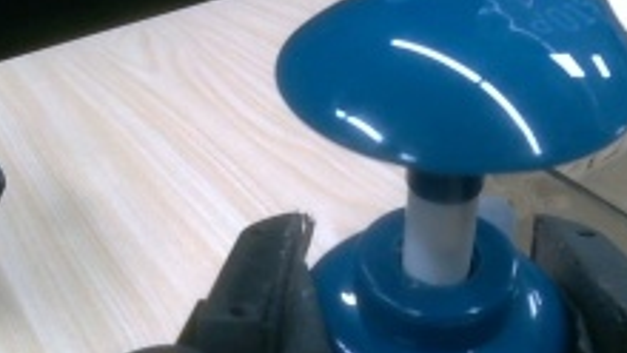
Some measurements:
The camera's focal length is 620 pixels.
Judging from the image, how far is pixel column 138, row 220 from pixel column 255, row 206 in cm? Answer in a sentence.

Going straight from pixel column 138, row 220 to pixel column 255, row 206 covers 5.7 centimeters.

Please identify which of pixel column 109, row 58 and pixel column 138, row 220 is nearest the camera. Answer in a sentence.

Comparing how far pixel column 109, row 58 and pixel column 138, row 220 are from the camera, the nearer is pixel column 138, row 220.

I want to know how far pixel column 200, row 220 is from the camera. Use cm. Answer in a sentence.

Seen from the camera, pixel column 200, row 220 lies at a depth of 30.5 centimeters.

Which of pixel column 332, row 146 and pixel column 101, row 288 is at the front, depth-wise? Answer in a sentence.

Of pixel column 332, row 146 and pixel column 101, row 288, the one in front from the camera's view is pixel column 101, row 288.

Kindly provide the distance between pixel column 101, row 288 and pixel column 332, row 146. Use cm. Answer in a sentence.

From pixel column 101, row 288 to pixel column 332, row 146 it is 14.1 centimeters.

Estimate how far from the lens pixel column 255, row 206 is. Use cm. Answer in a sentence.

The depth of pixel column 255, row 206 is 30.9 centimeters.

